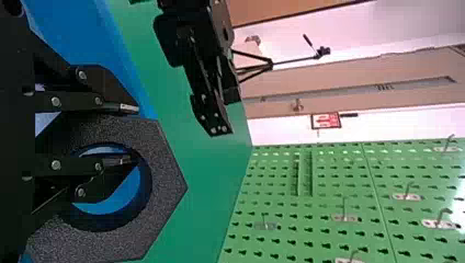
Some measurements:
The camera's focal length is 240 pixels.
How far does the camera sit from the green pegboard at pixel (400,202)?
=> roughly 76.1 cm
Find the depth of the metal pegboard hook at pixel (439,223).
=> roughly 67.8 cm
